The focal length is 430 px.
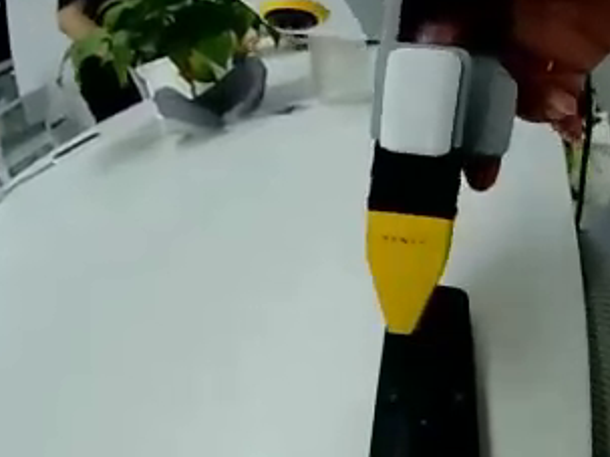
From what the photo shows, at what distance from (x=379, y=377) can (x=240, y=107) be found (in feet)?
1.756

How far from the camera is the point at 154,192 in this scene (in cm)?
43.3

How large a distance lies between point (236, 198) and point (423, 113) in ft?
0.884

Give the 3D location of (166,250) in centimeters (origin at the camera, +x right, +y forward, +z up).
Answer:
(-10.5, 31.0, -1.1)

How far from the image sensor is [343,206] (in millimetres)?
311

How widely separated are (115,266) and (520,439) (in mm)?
297

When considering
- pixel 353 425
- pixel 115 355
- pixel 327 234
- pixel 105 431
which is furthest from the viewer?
pixel 327 234

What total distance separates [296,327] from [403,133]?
12.3 centimetres

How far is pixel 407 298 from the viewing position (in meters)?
0.136

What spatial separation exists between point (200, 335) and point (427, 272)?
13.6cm

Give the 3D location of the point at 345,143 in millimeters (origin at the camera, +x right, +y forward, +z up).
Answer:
(38, 439, 88)

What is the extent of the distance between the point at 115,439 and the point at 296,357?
0.097 metres

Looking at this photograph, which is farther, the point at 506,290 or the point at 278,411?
the point at 506,290

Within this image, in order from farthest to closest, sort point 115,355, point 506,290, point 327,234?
point 327,234 > point 115,355 > point 506,290

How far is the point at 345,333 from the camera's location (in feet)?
0.645

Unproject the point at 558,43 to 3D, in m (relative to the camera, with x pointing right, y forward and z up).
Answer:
(0.088, 0.133, 0.078)

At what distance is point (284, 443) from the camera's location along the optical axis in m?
0.149

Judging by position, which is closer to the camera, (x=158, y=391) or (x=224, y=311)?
(x=158, y=391)

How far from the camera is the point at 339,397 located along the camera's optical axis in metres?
0.164

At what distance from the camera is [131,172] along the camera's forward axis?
20.76 inches

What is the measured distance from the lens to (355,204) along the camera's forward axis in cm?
31.1

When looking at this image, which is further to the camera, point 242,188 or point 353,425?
point 242,188

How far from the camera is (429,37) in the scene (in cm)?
11.0
